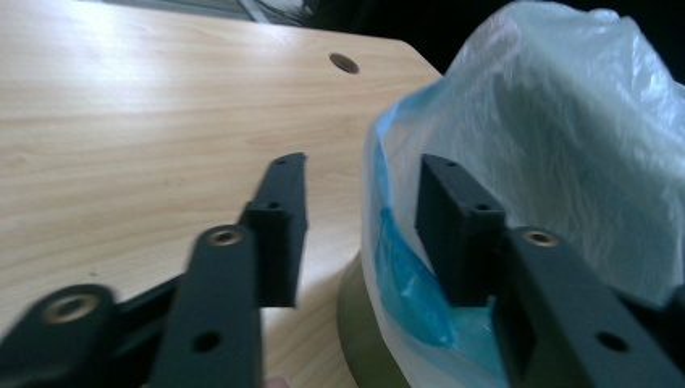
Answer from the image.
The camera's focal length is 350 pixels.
the surface at (322, 15) camera depth (inches): 72.8
can see the tabletop: Yes.
depth reading for the surface at (226, 49) (inches): 15.7
